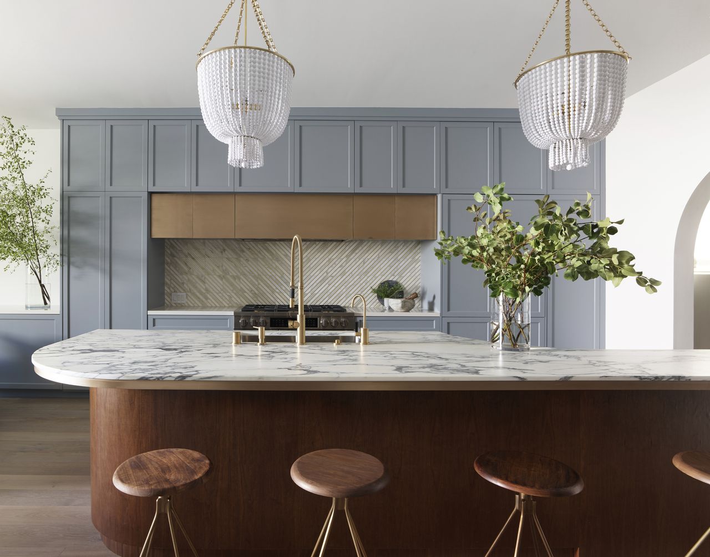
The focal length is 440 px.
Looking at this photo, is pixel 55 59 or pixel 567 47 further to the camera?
pixel 55 59

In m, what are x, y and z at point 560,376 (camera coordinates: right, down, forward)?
(0.63, 0.30, 1.35)

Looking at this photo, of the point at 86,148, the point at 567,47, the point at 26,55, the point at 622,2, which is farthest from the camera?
the point at 86,148

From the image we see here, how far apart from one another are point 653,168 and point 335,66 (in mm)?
2694

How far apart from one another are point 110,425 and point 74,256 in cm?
292

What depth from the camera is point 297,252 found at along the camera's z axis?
452 centimetres

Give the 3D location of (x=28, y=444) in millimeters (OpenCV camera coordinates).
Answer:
(-2229, 1133, 3012)

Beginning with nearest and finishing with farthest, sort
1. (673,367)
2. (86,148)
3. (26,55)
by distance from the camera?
(673,367) → (26,55) → (86,148)

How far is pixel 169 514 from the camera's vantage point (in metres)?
1.37

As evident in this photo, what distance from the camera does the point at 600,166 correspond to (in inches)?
163

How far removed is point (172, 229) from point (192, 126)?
0.96 metres

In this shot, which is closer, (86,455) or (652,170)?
(86,455)

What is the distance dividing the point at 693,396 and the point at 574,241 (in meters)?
0.71

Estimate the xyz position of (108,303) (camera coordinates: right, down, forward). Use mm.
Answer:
(-2232, 223, 4000)

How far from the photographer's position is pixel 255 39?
290 cm

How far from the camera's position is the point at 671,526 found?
1.66 m

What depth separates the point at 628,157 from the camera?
3867mm

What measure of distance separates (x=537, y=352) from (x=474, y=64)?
2328 mm

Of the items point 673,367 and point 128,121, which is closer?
point 673,367

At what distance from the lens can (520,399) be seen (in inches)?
64.1

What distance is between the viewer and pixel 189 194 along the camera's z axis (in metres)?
4.11

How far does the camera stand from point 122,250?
13.2ft

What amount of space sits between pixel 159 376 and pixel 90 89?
11.0ft
